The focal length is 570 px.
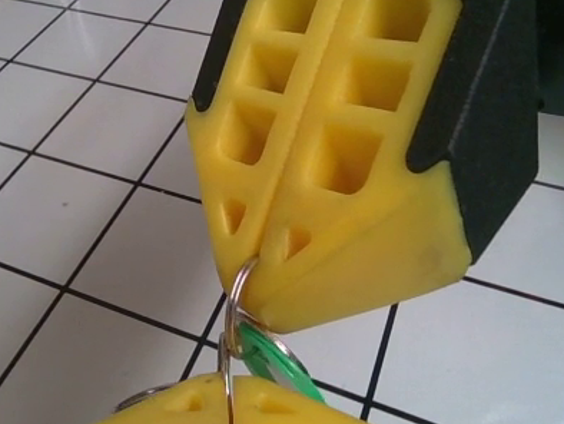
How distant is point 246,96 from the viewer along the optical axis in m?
0.10

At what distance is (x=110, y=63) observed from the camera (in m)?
0.52

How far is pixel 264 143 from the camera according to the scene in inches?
4.19

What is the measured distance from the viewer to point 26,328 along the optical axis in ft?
1.11

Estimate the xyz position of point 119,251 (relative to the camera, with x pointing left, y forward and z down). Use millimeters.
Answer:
(111, 378, 27)

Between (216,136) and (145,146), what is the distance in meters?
0.36

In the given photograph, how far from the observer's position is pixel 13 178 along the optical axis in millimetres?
420

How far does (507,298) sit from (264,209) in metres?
0.30

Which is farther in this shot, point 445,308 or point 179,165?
point 179,165

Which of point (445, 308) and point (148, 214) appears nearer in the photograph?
point (445, 308)

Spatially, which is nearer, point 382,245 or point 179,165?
point 382,245

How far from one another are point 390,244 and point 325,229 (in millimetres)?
10

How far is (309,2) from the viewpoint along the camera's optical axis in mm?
103

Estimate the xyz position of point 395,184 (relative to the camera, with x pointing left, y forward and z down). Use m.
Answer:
(-0.016, 0.084, -0.004)

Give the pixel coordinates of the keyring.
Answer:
(234, 310)

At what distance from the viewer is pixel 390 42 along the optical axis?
0.294ft

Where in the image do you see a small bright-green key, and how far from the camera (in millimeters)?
(275, 364), 107 millimeters

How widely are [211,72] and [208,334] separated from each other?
0.26 m

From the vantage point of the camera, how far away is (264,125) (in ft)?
0.34
